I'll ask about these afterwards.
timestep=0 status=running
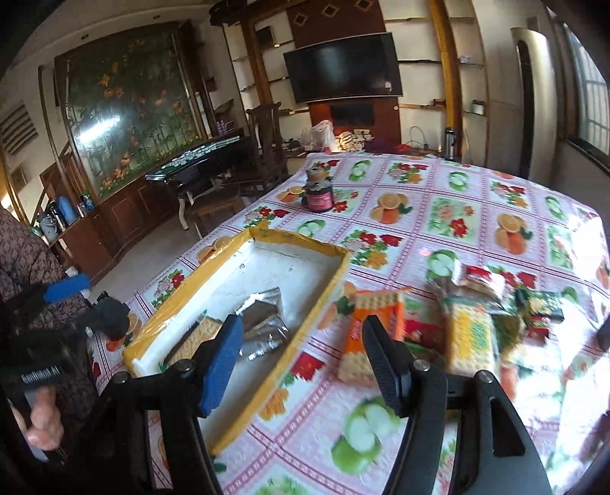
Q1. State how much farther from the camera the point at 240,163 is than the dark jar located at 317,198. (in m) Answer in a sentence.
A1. The extra depth of the point at 240,163 over the dark jar located at 317,198 is 1.36 meters.

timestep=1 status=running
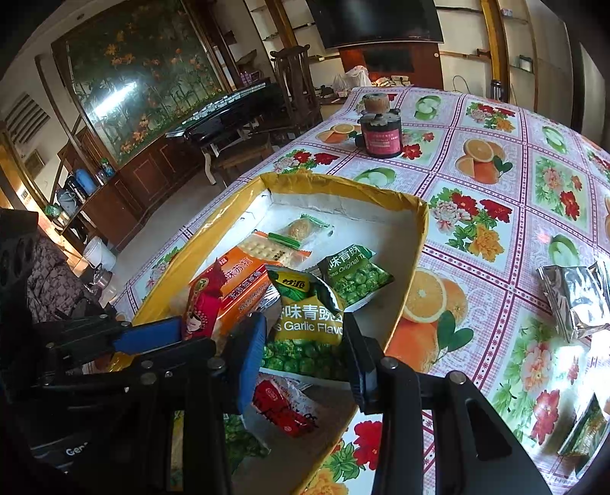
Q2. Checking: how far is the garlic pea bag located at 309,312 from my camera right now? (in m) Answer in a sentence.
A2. Relative to the camera, the garlic pea bag located at 309,312 sits at a depth of 0.10 meters.

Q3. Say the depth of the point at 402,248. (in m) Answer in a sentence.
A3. The point at 402,248 sits 0.19 meters from the camera.

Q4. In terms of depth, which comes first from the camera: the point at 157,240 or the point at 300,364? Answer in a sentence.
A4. Between the point at 157,240 and the point at 300,364, the one that comes first in depth is the point at 300,364.

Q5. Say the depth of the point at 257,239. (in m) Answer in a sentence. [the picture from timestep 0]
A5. The camera is separated from the point at 257,239 by 0.40 meters.

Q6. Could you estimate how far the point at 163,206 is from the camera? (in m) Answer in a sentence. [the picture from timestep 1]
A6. The point at 163,206 sits 2.31 meters from the camera.

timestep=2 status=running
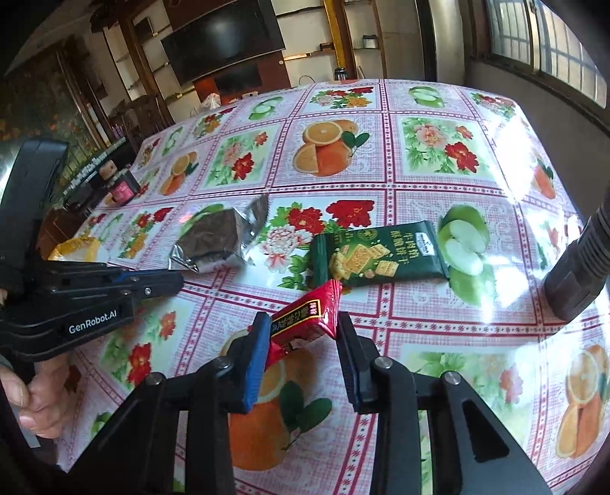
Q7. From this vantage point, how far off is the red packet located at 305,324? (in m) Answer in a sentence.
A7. The distance between the lens and the red packet located at 305,324 is 0.10 meters.

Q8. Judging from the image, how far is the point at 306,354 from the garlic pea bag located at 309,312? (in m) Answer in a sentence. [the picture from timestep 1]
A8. Taking depth into account, the point at 306,354 and the garlic pea bag located at 309,312 are 0.02 meters apart.

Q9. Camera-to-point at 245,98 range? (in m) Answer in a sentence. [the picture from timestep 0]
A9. The distance between the lens and the point at 245,98 is 2.51 meters.

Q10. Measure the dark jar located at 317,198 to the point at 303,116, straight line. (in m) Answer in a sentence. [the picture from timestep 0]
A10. The point at 303,116 lies at a distance from the dark jar located at 317,198 of about 2.52 meters.

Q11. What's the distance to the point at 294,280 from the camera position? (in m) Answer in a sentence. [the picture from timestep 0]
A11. The point at 294,280 has a depth from the camera of 0.34 meters.

